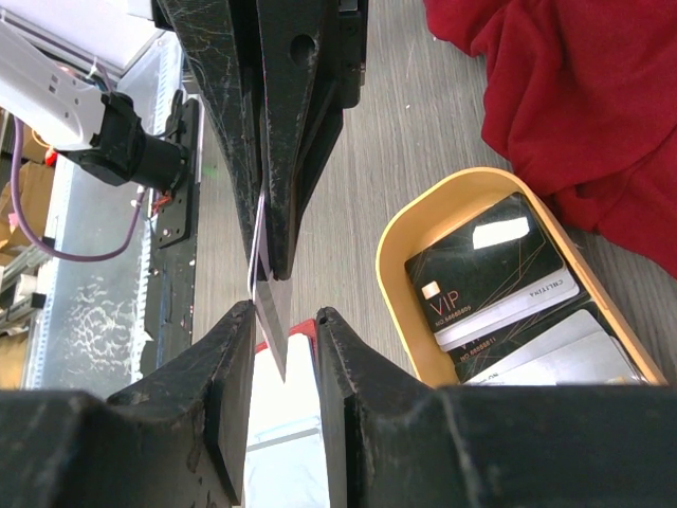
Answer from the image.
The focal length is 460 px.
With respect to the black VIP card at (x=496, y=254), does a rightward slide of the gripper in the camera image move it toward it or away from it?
toward it

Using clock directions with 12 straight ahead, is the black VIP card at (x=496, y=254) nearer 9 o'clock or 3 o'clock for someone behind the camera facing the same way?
3 o'clock

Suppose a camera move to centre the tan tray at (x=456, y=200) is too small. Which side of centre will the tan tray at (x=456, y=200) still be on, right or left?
right

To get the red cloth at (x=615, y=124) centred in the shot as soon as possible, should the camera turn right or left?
right

